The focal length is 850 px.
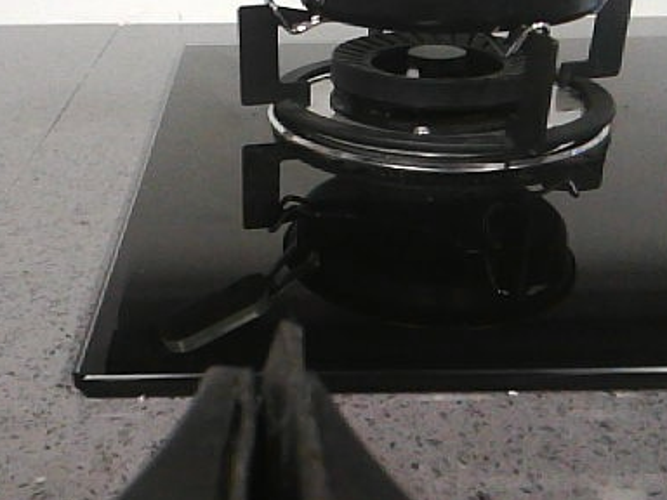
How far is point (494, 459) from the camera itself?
0.737ft

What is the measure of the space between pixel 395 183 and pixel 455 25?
72mm

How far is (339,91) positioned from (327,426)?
35.3 centimetres

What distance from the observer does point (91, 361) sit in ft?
0.821

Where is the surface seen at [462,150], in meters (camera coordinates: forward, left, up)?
(0.382, -0.057, 0.044)

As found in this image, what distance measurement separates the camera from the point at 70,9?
2.236 ft

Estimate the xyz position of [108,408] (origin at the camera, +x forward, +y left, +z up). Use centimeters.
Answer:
(23.8, 6.4, -4.5)

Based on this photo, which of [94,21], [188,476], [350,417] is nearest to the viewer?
[188,476]

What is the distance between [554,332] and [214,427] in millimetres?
190

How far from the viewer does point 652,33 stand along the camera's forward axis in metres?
0.666

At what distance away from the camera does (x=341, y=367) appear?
251 mm

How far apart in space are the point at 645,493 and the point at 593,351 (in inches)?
2.21

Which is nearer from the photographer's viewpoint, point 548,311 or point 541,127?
point 548,311

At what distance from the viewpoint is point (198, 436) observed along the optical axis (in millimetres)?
99

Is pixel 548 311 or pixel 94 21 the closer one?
pixel 548 311

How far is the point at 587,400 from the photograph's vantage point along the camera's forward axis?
24.7 centimetres

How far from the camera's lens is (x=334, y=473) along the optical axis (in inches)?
3.48

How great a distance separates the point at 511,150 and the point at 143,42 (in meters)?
0.348

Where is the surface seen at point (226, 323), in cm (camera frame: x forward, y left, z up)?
(27.1, 3.4, -2.4)

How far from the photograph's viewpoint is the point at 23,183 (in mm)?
384

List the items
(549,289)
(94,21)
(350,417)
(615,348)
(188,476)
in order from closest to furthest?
1. (188,476)
2. (350,417)
3. (615,348)
4. (549,289)
5. (94,21)

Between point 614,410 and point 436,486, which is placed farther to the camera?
point 614,410

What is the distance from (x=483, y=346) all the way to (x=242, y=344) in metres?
0.073
